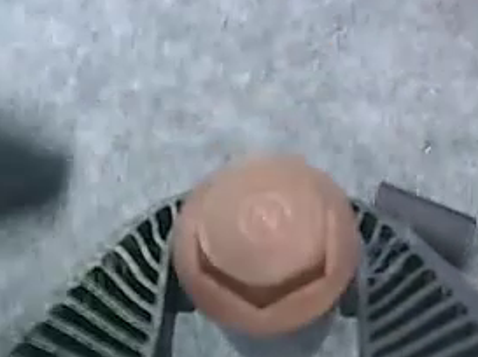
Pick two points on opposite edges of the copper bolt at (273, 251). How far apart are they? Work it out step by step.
Actual size ≈ 2.5 cm
Edges: (198, 186), (335, 305)
Size in pixels = sqrt((335 - 198)^2 + (305 - 186)^2) = 181 px
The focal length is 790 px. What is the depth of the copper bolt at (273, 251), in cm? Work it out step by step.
Depth = focal length * actual size / size in pixels = 790 * 2.5 / 181 = 10.9 cm
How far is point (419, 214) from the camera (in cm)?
25.9
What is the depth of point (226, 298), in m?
0.104
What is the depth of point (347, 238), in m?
0.108
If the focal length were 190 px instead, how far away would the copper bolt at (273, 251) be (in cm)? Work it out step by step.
Depth = focal length * actual size / size in pixels = 190 * 2.5 / 181 = 2.6 cm
